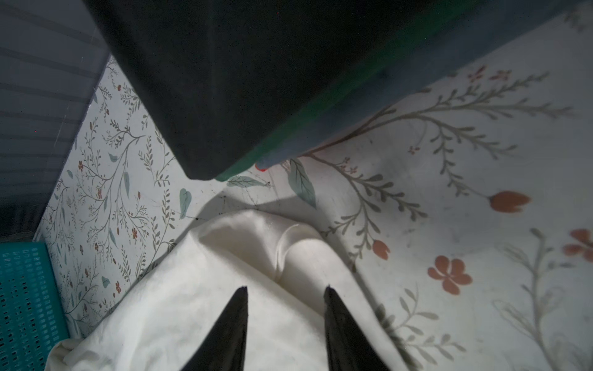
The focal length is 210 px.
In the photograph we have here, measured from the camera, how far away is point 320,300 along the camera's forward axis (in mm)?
133

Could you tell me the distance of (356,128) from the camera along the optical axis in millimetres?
117

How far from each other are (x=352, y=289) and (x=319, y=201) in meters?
0.052

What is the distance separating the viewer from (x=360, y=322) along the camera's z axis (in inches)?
4.69

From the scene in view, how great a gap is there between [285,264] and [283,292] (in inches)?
0.62

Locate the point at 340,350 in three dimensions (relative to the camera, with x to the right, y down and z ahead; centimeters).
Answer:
(1.8, 5.1, 6.6)

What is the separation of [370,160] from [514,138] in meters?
0.056

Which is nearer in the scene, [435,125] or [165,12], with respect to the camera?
[165,12]

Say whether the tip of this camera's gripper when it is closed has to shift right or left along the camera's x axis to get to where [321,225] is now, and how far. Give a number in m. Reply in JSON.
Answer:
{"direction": "right", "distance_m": 0.024}

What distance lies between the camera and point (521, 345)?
90mm

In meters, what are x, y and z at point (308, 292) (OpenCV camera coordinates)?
(0.015, 0.068, 0.136)

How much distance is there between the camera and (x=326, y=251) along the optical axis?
0.402 ft

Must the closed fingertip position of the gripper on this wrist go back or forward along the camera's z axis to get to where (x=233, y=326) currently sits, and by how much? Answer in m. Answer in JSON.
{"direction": "back", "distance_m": 0.023}

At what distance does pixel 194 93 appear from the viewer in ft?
0.260

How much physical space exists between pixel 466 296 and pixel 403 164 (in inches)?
2.53

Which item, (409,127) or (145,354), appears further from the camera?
(145,354)

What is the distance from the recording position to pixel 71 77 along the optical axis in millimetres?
303

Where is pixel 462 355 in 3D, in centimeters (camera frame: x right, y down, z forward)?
(8.6, 7.9, 10.1)

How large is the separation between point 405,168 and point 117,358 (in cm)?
43.4

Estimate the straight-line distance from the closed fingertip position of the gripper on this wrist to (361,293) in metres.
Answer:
0.051

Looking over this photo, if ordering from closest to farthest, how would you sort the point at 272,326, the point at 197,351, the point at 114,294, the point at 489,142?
the point at 197,351, the point at 489,142, the point at 272,326, the point at 114,294

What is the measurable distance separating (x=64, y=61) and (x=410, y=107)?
0.418 metres

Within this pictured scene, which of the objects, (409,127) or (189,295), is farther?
(189,295)

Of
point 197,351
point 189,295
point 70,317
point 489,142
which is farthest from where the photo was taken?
point 70,317

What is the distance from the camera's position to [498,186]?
0.292ft

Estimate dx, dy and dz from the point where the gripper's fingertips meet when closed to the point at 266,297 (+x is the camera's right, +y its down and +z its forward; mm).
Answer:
(-11, 19, 39)

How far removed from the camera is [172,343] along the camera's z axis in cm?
23.4
